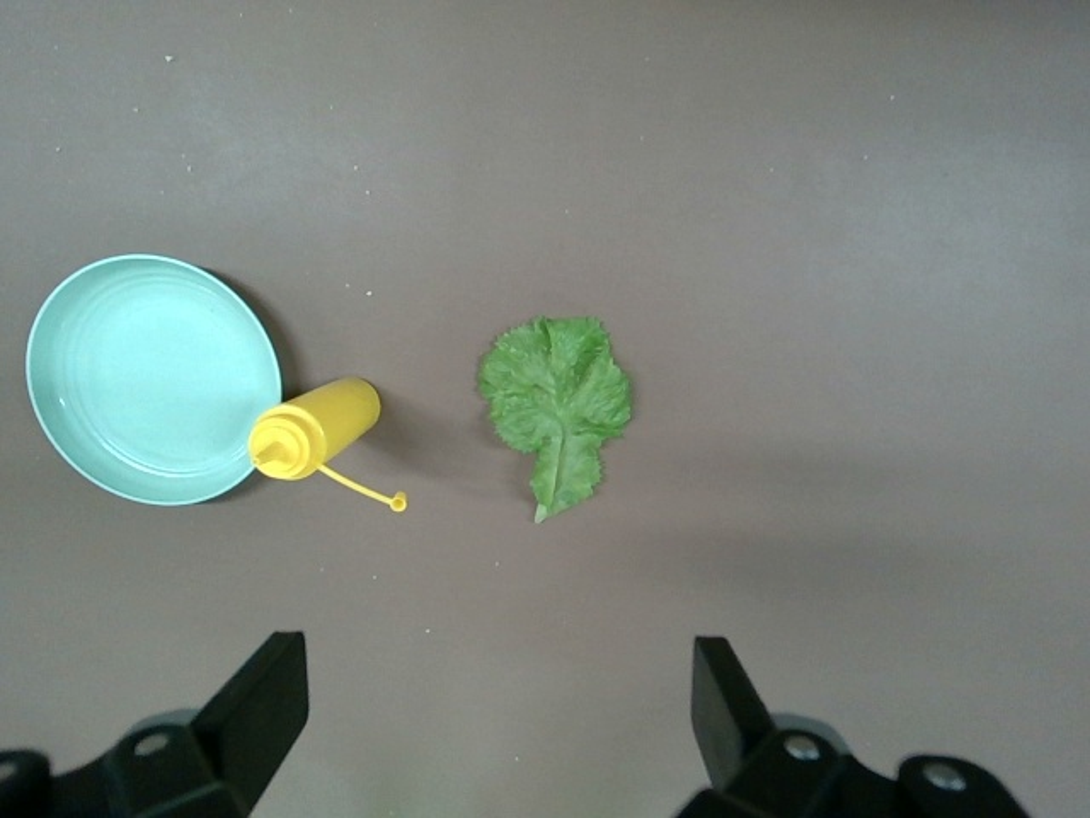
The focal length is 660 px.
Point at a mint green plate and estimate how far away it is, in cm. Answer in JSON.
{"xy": [154, 374], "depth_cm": 52.7}
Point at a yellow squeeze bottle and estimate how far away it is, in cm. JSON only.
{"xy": [309, 430], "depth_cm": 40.4}
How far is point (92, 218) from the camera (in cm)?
51.0
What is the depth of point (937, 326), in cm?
52.5
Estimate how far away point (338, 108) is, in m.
0.49
